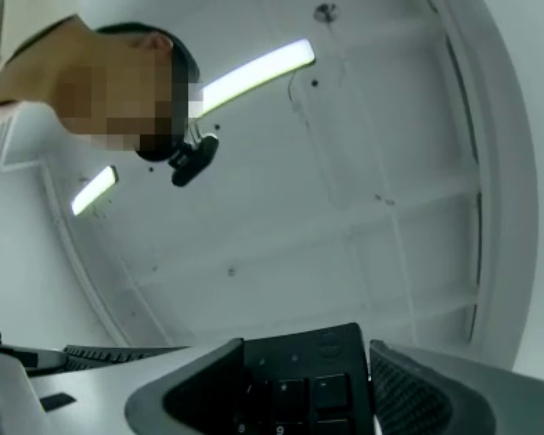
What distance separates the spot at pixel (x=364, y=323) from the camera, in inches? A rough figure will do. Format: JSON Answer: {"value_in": 87}
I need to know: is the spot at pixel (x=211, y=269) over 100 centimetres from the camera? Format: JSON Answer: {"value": true}
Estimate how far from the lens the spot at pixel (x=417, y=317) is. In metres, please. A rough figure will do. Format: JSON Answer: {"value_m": 2.01}
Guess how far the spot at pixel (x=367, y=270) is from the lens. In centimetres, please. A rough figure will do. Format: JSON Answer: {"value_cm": 220}
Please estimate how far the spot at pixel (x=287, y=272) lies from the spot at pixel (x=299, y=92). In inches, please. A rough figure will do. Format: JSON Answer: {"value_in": 78}
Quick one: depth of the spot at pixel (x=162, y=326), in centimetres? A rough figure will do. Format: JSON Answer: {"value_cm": 342}
